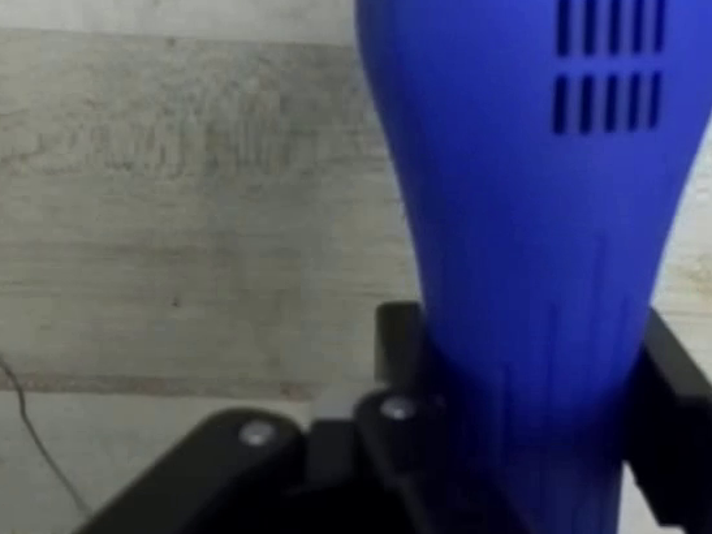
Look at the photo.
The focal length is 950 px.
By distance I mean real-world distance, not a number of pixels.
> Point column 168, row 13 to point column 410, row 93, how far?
9.7 cm
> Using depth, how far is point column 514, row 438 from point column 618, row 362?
1.9 cm
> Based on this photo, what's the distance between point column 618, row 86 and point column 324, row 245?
11.6 cm
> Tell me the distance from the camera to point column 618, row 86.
12.4 cm
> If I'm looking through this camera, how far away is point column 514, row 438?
14.4 cm
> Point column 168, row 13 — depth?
20.6 cm
